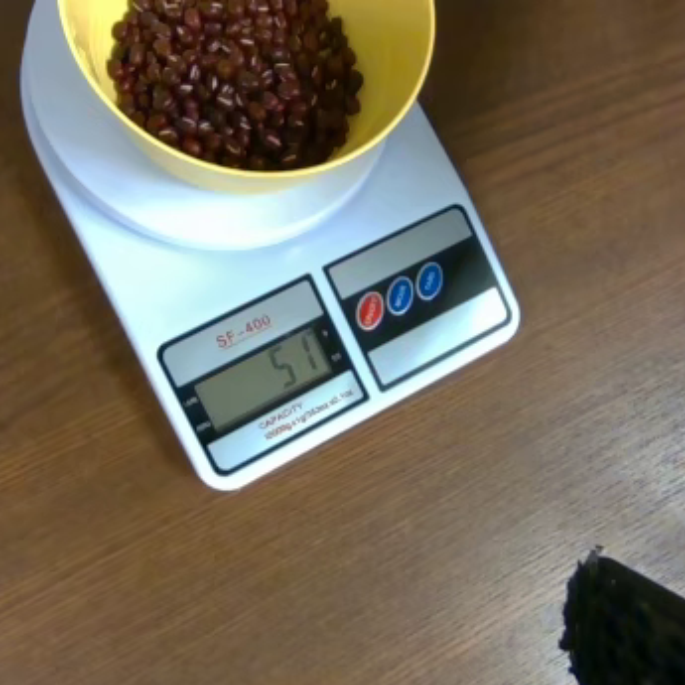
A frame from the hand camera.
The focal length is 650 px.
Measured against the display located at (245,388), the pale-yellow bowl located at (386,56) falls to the right in the image.
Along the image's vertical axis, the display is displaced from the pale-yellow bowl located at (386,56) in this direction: down.
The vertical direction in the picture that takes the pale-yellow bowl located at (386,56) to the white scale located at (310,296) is down.
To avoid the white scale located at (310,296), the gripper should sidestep left.
